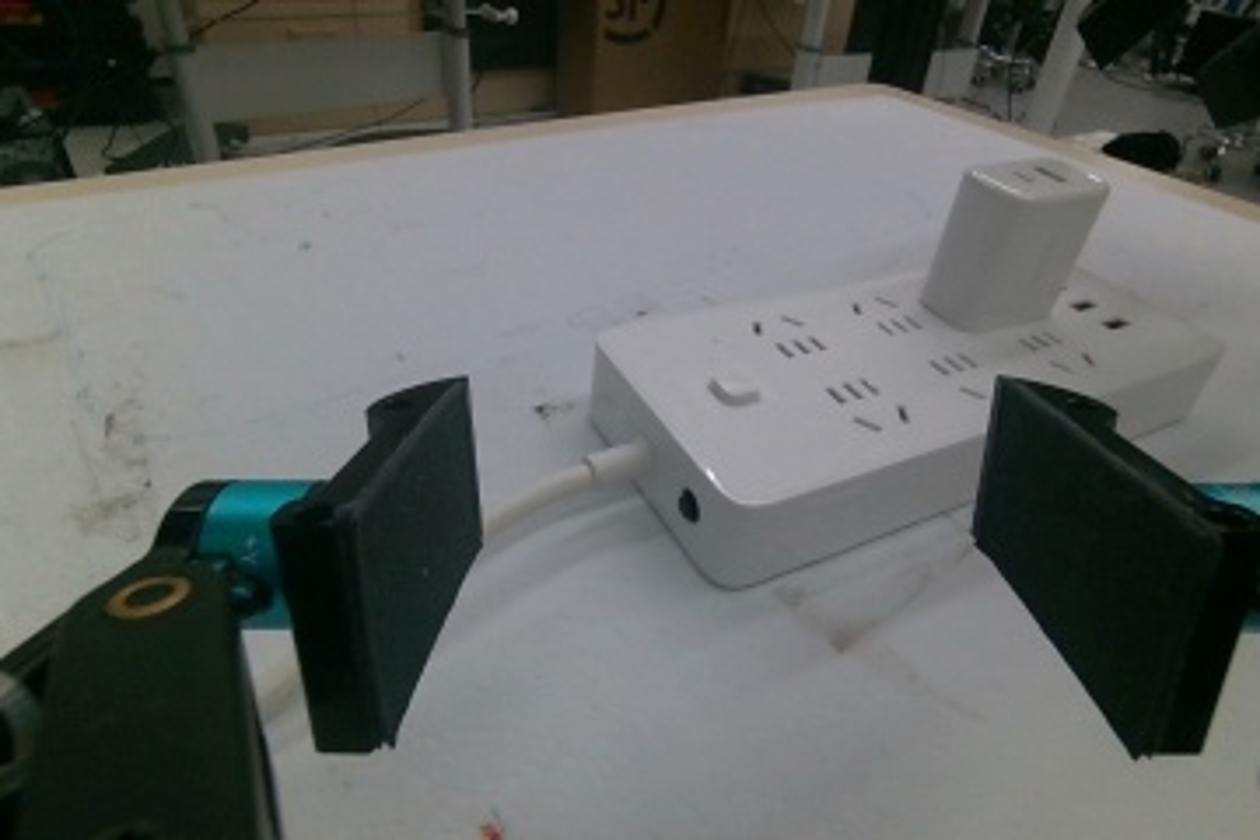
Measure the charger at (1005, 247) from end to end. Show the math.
True span ~ 6.1 cm
Opposite edges: (967, 329), (1048, 159)
Span in the image = sqrt((1048 - 967)**2 + (329 - 159)**2) = 188 px
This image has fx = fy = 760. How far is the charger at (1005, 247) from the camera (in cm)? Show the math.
Depth = focal length * true span / span in the image = 760 * 6.1 / 188 = 24.7 cm
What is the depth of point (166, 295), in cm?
28.3
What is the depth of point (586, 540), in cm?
20.4
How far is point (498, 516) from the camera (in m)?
0.19
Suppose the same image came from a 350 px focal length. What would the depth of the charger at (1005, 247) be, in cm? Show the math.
Depth = focal length * true span / span in the image = 350 * 6.1 / 188 = 11.4 cm
